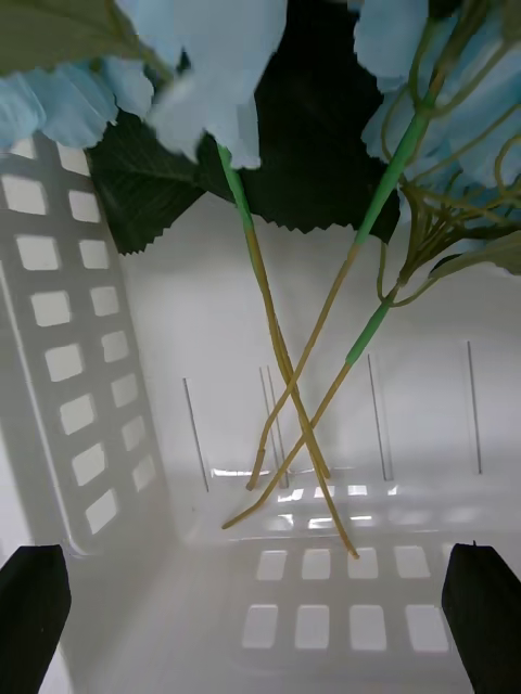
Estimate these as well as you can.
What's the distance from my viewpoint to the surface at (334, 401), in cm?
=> Maybe 23.8 cm.
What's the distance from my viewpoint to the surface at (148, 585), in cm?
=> Maybe 23.4 cm.
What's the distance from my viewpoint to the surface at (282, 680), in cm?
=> Maybe 17.5 cm.
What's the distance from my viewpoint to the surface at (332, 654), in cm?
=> Maybe 18.3 cm.
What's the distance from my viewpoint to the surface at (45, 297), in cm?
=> Maybe 18.9 cm.
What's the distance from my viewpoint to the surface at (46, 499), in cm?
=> Maybe 17.7 cm.
